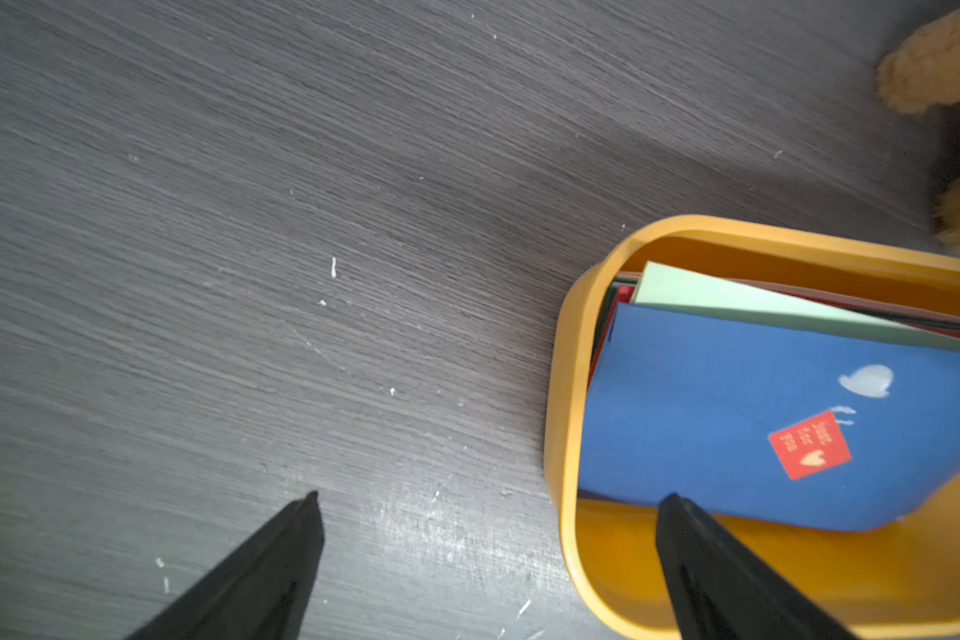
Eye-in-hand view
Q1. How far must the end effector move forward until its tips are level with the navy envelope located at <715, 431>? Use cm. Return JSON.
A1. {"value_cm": 6.3}

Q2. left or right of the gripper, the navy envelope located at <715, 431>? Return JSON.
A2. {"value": "right"}

